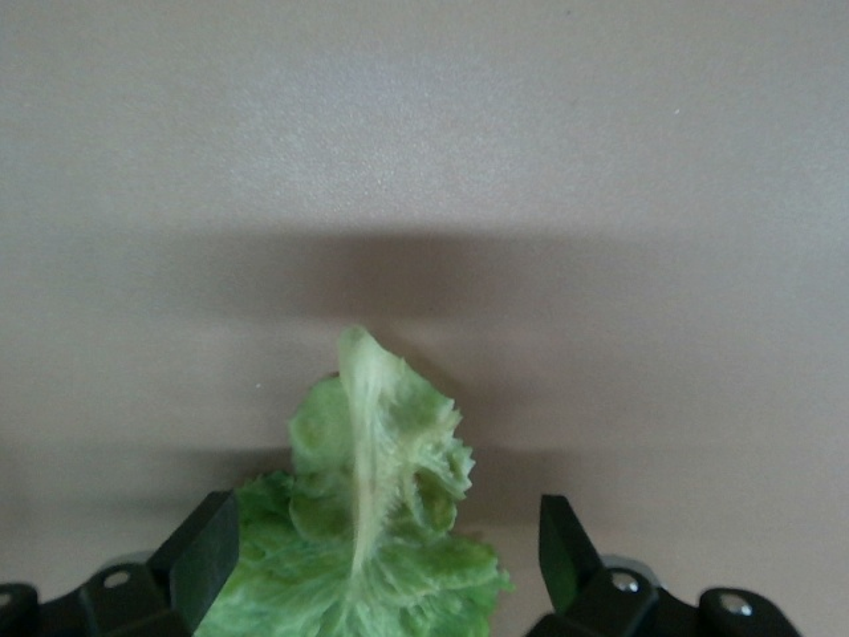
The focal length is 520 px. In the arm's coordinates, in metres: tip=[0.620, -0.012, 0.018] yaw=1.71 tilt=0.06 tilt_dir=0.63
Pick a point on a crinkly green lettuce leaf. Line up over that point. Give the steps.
Crinkly green lettuce leaf: at (352, 554)
Where the gripper would land: (394, 499)
Gap right in the image: about -0.014 m
Gap up in the image: about -0.022 m
Image right, in the arm's axes = (cos(yaw), sin(yaw)) = (cos(1.71), sin(1.71)) = (-0.139, 0.990)
Image up, in the arm's axes = (-sin(yaw), cos(yaw)) = (-0.990, -0.139)
Move = gap right * image right + gap up * image up = -0.014 * (-0.139, 0.990) + (-0.022) * (-0.990, -0.139) = (0.024, -0.011) m
Goal = tip + move = (0.620, -0.012) + (0.024, -0.011) = (0.644, -0.023) m
Distance to move = sqrt(0.024^2 + (-0.011)^2) = 0.026 m
Lined up to begin with (within 0.02 m)? 0.026 >= 0.02, so no
